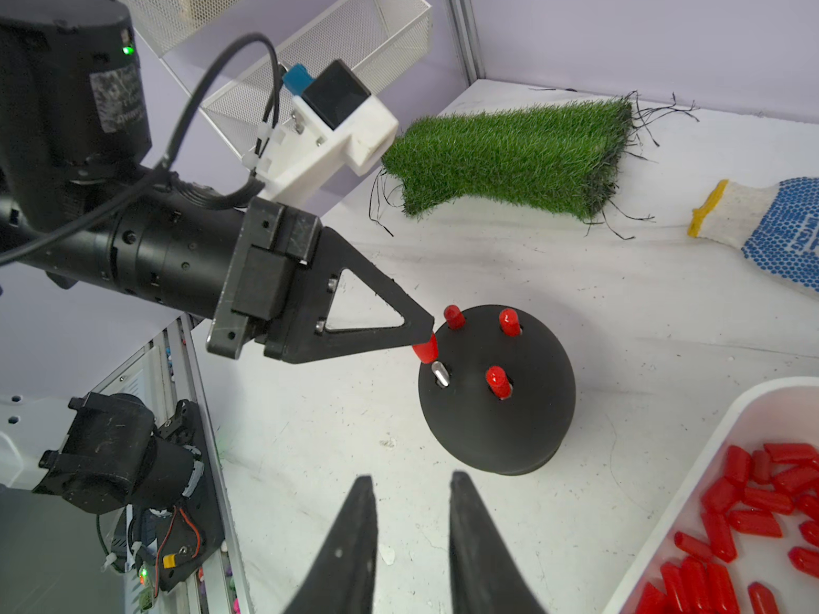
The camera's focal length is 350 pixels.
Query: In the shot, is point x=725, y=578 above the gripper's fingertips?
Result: No.
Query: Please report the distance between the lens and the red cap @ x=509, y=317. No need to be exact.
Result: 232 millimeters or so.
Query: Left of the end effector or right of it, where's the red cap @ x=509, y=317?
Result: Looks like right.
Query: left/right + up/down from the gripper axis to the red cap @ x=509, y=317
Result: It's 66 millimeters to the right and 30 millimeters down in the gripper's frame.
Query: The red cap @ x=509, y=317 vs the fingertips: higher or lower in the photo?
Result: In the photo, the red cap @ x=509, y=317 appears higher than the fingertips.
